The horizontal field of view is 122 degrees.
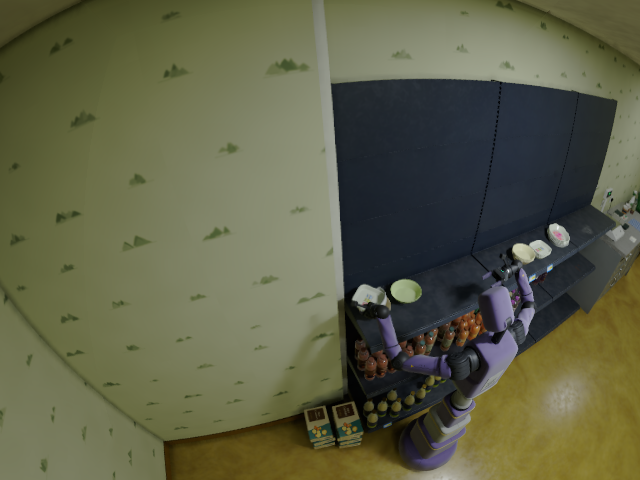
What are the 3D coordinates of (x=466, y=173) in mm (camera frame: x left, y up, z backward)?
(-738, 335, -1369)

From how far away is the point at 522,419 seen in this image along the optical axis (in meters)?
1.783

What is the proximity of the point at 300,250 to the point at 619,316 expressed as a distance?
3950 millimetres

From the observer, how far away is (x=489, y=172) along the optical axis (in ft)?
4.660

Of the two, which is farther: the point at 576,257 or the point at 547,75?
the point at 576,257

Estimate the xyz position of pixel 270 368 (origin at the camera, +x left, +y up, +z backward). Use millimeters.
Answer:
(284, -738, -1606)

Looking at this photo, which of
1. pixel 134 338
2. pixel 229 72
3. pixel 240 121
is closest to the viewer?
pixel 229 72

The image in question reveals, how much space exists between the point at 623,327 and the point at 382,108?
150.20 inches

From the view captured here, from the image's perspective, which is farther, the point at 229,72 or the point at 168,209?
the point at 168,209

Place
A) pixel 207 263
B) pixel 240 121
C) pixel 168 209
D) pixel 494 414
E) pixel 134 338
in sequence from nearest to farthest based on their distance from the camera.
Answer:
pixel 240 121 → pixel 168 209 → pixel 207 263 → pixel 134 338 → pixel 494 414

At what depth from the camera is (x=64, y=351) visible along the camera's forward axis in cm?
109.0

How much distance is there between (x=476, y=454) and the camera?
1660mm

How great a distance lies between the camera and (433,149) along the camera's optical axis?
1.232 metres

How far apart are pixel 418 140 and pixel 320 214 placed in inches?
20.89

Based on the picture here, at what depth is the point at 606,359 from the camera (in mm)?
1929

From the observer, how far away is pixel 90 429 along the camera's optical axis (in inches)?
43.18

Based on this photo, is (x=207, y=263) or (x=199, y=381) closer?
(x=207, y=263)

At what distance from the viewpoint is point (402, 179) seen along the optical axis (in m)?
1.271

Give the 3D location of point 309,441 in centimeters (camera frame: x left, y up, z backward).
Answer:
(8.1, -154.8, -195.5)

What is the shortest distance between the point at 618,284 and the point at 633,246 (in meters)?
1.170

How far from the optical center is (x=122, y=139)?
2.472 ft

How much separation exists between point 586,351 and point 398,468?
2.268 m

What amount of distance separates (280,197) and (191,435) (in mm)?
2086
